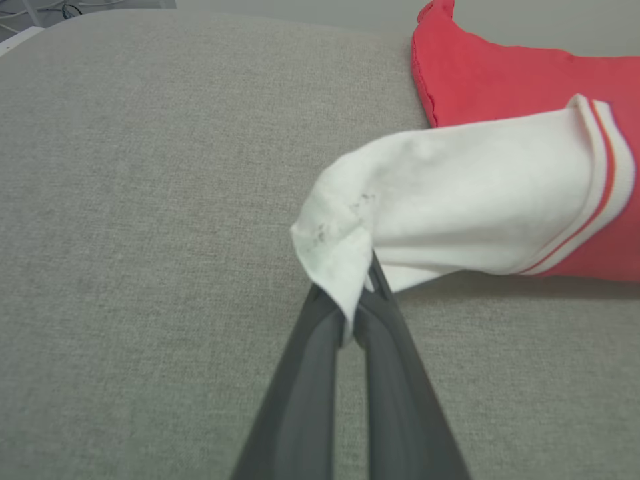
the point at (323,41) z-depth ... 0.308 metres
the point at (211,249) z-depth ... 0.167 metres
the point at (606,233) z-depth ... 0.123 metres
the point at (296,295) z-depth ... 0.157 metres
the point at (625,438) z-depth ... 0.134 metres
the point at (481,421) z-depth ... 0.136 metres
